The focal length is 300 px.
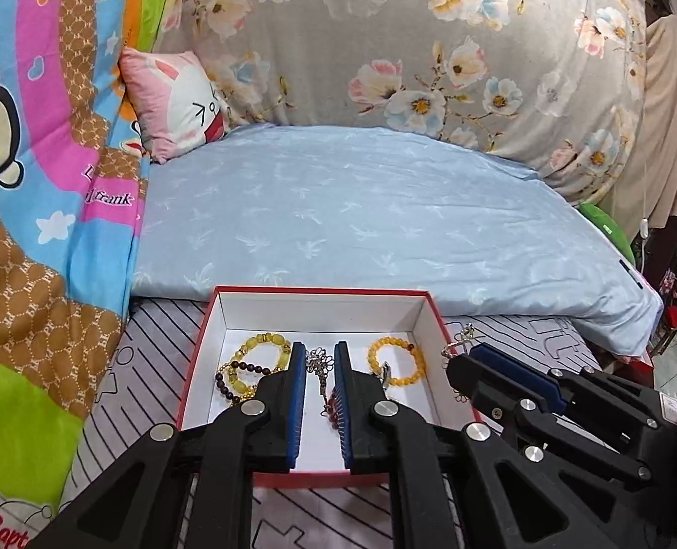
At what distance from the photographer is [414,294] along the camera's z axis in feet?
1.052

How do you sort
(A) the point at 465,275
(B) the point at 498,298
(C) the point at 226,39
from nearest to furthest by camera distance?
(B) the point at 498,298 → (A) the point at 465,275 → (C) the point at 226,39

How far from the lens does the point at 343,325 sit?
0.336 m

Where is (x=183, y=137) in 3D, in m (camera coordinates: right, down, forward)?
(-0.411, -0.370, 0.670)

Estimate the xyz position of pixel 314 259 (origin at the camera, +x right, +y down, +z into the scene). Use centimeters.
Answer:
(-3.1, -1.9, 39.1)

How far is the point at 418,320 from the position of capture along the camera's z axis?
0.338 metres

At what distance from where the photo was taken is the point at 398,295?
0.319 m

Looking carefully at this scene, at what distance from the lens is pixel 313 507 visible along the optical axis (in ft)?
0.610

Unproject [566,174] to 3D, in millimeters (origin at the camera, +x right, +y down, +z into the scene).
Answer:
(952, -406, 924)

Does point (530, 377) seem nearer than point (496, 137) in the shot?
Yes

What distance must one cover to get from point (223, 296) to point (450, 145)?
3.331 ft

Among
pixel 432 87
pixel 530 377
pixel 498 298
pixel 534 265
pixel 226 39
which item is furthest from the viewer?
pixel 432 87

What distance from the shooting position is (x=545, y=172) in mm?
974

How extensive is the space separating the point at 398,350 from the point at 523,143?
1075 mm

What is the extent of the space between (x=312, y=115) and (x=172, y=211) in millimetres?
697

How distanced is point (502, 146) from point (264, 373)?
117.8 cm

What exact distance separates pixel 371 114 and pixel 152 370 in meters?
1.008

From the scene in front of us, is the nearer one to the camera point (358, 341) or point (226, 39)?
point (358, 341)

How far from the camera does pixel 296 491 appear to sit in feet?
0.642

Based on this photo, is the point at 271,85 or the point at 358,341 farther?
the point at 271,85

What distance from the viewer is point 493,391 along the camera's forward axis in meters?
0.111

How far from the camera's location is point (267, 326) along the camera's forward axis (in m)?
0.326

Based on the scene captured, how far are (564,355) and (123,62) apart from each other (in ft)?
3.604
